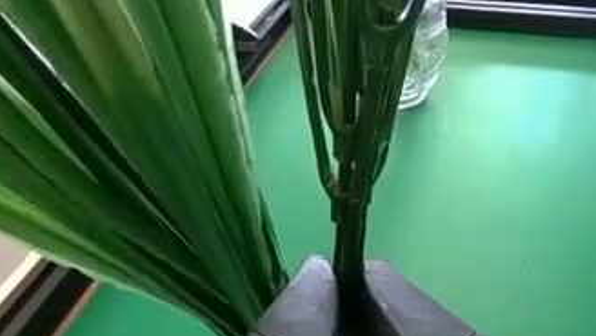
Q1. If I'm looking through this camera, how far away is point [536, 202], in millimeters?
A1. 324

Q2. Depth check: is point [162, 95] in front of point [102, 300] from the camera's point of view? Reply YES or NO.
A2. YES

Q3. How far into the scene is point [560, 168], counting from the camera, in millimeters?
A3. 348

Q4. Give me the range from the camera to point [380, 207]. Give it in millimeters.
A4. 330

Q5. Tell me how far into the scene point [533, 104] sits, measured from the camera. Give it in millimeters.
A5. 403

